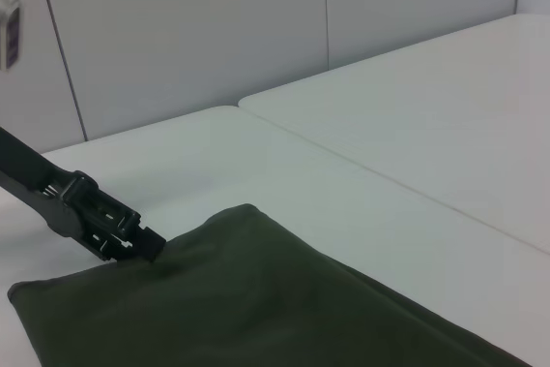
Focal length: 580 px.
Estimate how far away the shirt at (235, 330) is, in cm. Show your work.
Actual size: about 29.6 cm
Edges: (25, 330), (465, 330)
Size in the image = 465 - 25 = 440 px
Depth = focal length * actual size / size in the image = 580 * 29.6 / 440 = 39.0 cm
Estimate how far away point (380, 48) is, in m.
0.932
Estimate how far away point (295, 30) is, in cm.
84.3
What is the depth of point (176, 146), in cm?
70.0
